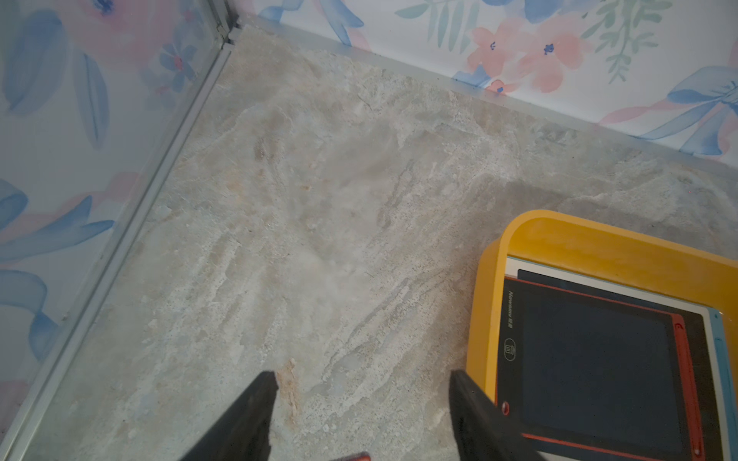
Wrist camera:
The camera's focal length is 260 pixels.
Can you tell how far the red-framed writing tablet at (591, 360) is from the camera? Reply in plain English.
282 millimeters or so.
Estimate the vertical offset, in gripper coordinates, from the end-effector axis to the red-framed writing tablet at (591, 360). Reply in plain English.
Move the gripper 155 millimeters down.
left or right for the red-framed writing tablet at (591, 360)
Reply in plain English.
Easy: right.
